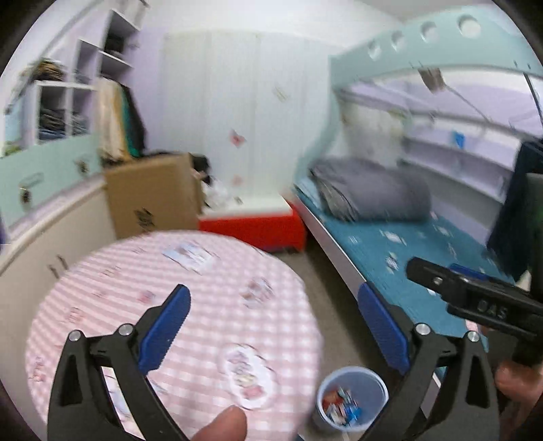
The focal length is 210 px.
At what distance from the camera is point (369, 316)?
0.305 ft

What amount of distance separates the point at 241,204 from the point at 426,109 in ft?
6.39

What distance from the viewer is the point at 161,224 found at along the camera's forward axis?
984 millimetres

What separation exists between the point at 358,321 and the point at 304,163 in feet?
4.20

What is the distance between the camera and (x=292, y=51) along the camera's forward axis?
124.8cm

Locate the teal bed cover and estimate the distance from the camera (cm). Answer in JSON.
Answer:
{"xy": [407, 251], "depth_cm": 96.0}

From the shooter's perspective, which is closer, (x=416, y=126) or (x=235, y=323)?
(x=235, y=323)

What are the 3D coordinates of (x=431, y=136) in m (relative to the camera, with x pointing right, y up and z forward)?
(1.455, 0.830, 1.366)

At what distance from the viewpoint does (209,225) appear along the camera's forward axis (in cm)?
141.2

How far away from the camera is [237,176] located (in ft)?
5.46

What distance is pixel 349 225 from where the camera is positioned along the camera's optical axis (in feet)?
3.99

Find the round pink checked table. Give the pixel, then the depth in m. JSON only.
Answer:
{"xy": [217, 314], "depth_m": 0.292}

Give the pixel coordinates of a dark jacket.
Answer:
[516,204]

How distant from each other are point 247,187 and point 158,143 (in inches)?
32.69

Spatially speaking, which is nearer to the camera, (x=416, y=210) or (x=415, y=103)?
(x=416, y=210)

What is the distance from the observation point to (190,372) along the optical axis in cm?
19.8

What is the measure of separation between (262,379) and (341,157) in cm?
180.3

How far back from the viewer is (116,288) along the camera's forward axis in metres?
0.31

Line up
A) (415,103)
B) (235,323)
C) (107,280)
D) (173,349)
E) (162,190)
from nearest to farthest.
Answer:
(173,349) < (235,323) < (107,280) < (162,190) < (415,103)

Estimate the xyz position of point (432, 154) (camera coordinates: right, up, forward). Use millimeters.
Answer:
(1442, 654, 1402)

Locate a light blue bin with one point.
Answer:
(351, 400)
